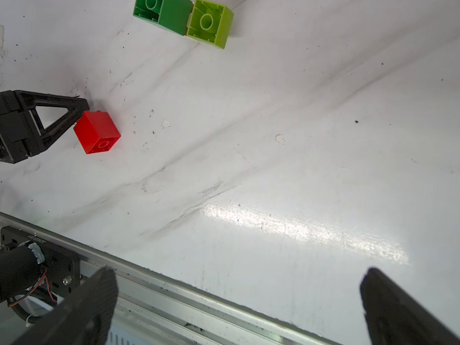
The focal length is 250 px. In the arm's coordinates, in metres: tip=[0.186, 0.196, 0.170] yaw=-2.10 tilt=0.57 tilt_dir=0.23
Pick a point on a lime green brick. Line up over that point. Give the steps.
Lime green brick: pixel (211, 18)
Where the gripper would land: (306, 188)
Gap right in the picture ≈ -0.078 m
Gap up in the picture ≈ 0.144 m
Picture right, in the arm's axes = (cos(yaw), sin(yaw)) = (cos(-2.10), sin(-2.10)) = (-0.505, -0.863)
Picture up, in the arm's axes = (-sin(yaw), cos(yaw)) = (0.863, -0.505)
Move = gap right × picture right + gap up × picture up = -0.078 × (-0.505, -0.863) + 0.144 × (0.863, -0.505) = (0.164, -0.005) m
Goal = tip + move = (0.186, 0.196) + (0.164, -0.005) = (0.350, 0.191) m
Distance to move = √(0.164² + (-0.005)²) = 0.164 m
Lined up before the move (within 0.02 m)? 0.164 ≥ 0.02, so no
